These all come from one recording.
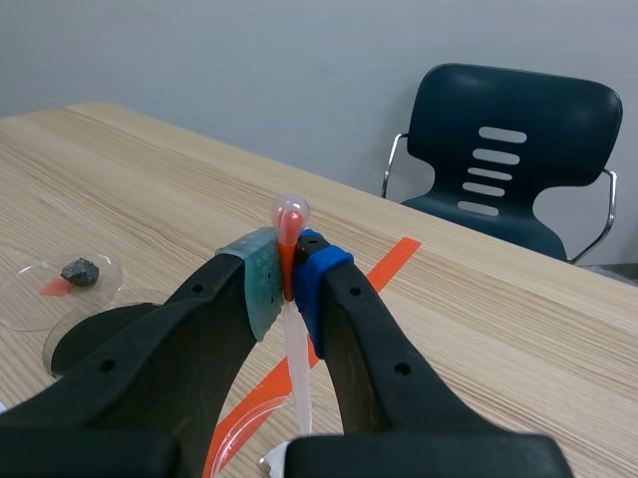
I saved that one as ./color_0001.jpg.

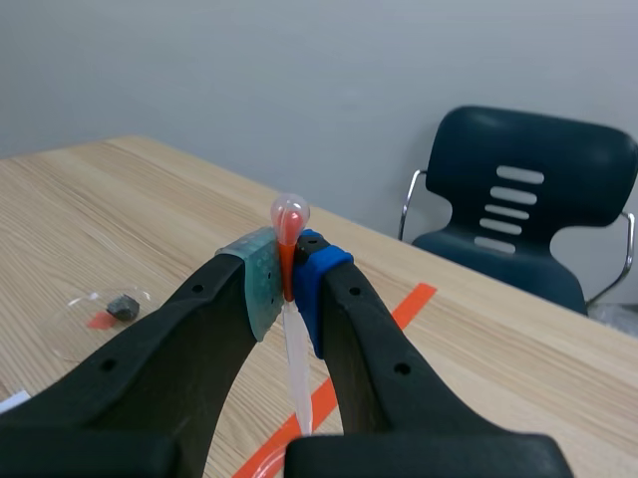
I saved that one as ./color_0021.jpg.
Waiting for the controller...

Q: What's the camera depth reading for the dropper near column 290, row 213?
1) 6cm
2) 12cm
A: 2
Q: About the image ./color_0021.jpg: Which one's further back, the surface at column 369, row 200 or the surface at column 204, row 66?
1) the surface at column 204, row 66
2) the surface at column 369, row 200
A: 2
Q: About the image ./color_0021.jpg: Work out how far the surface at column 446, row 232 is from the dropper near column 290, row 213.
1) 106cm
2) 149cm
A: 1
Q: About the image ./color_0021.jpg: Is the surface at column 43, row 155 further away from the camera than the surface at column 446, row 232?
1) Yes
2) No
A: 2
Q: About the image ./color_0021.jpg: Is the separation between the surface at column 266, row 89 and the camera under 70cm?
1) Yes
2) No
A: 2
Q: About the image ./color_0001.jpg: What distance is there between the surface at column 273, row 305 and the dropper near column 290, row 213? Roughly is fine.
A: 3cm
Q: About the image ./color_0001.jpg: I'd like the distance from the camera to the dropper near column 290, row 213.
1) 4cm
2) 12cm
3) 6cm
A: 2
